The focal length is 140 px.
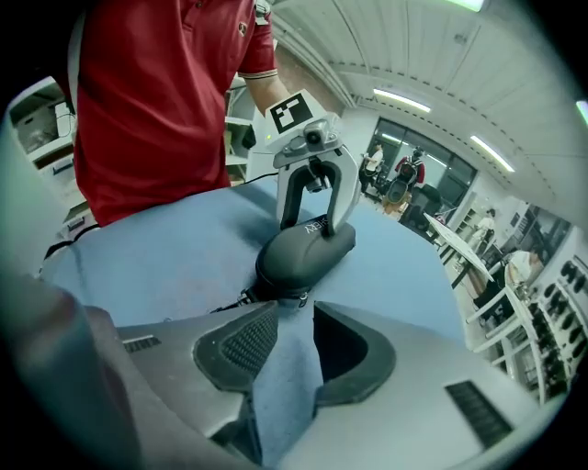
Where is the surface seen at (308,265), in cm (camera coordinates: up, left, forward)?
(-2.8, -1.0, 11.9)

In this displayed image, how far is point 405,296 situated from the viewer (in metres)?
0.180

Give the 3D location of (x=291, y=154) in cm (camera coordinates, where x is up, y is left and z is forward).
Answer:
(10.6, 0.6, 17.1)

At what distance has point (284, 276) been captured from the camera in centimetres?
11.3

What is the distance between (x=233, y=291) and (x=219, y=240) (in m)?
0.082

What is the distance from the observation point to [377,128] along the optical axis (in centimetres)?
360.3

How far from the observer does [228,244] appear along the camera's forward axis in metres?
0.179

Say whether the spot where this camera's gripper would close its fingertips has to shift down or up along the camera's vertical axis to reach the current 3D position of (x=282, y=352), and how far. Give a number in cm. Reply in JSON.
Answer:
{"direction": "down", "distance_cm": 5.2}

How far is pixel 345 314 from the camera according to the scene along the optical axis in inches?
2.96

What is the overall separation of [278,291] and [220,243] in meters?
0.115

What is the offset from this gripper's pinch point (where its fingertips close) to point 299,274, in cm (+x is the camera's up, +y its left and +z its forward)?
(1.9, -1.0, 0.7)

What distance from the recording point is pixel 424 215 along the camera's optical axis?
1.668 m

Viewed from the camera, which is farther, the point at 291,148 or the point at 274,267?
the point at 291,148

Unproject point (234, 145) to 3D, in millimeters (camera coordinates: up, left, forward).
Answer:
(1274, 886, 1699)

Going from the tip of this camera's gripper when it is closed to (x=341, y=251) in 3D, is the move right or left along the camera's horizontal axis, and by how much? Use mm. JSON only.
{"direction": "right", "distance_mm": 59}

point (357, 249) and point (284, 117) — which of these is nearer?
point (284, 117)

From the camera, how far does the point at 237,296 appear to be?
12.9cm

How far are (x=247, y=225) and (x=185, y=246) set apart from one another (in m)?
0.101

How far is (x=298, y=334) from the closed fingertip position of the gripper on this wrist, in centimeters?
4.5

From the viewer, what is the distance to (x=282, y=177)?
178 millimetres

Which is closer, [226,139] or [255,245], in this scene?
[255,245]

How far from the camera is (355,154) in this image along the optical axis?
14.117 feet

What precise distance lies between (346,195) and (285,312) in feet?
0.462

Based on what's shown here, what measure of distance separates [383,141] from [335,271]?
550.1 centimetres

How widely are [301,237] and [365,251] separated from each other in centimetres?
17.0

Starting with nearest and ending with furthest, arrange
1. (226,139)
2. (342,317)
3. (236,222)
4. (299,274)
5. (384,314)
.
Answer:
(342,317) < (299,274) < (384,314) < (236,222) < (226,139)

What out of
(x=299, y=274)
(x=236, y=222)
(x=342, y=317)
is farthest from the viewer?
(x=236, y=222)
